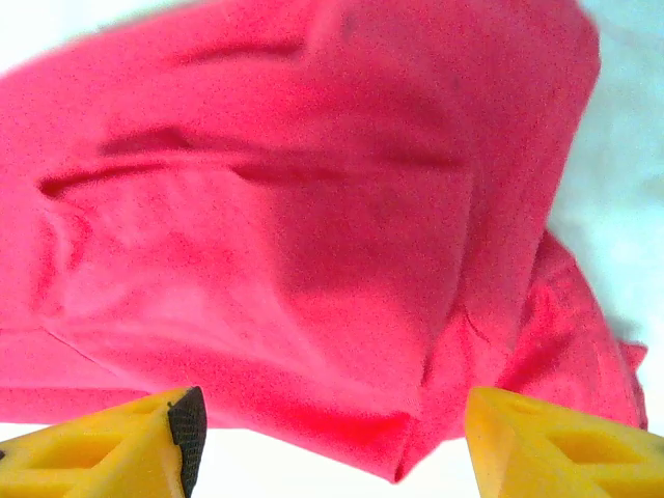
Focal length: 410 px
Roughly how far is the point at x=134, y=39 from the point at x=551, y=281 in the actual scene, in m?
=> 0.194
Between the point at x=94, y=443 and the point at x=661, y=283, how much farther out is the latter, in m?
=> 0.080
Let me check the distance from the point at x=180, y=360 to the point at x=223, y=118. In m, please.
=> 0.104
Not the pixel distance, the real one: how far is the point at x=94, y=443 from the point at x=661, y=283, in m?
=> 0.185
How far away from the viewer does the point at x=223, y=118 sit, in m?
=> 0.164
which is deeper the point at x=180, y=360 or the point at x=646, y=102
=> point at x=180, y=360
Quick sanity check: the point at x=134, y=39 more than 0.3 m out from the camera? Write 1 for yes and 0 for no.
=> 0
